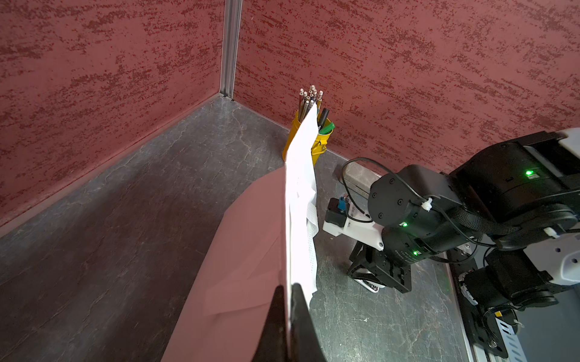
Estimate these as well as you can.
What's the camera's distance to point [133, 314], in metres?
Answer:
0.259 m or so.
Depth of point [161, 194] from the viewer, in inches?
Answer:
The depth is 14.6 in.
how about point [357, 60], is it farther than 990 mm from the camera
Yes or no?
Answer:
No
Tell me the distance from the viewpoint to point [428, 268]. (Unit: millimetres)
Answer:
454 mm.
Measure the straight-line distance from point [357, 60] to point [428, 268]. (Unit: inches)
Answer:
Just about 19.7 in.
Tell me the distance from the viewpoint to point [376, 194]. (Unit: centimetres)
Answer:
Roughly 24.8 cm.
